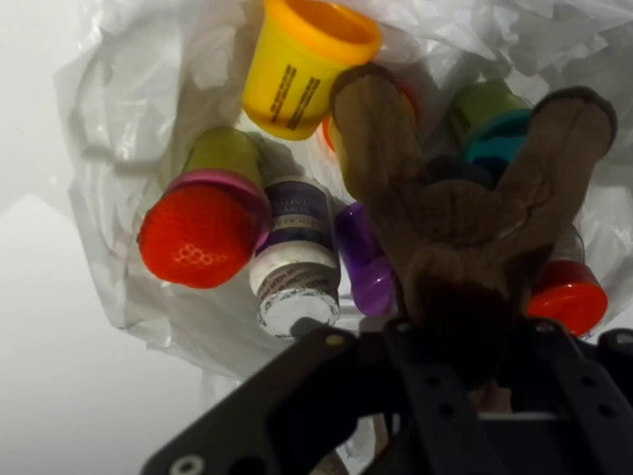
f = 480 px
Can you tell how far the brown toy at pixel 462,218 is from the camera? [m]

0.135 m, roughly.

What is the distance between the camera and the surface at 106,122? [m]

About 0.192 m from the camera.

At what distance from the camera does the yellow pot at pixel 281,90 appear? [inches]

7.8 in from the camera.

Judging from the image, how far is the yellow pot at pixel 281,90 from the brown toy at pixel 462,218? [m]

The distance is about 0.100 m.

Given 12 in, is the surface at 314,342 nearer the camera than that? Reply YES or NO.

YES

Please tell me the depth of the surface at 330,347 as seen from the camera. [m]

Roughly 0.116 m.

